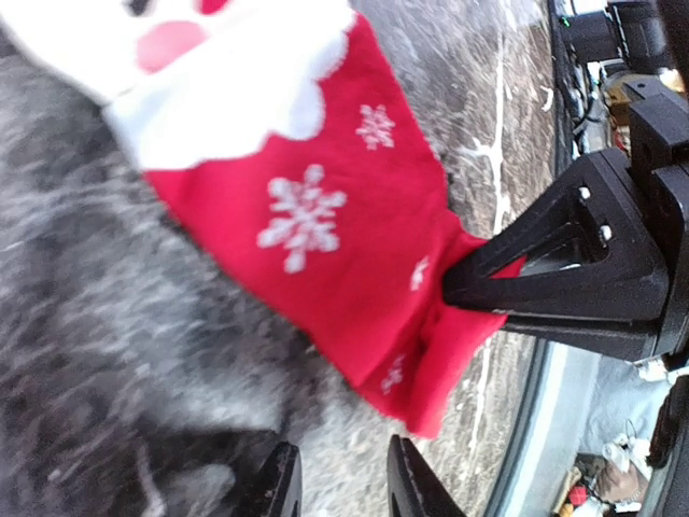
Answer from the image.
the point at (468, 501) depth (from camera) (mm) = 192
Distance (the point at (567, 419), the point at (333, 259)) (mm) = 464
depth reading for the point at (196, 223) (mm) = 75
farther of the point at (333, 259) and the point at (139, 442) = point at (333, 259)
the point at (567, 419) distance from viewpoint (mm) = 382
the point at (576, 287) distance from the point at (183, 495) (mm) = 123
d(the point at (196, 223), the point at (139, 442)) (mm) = 51
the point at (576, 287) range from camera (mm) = 94
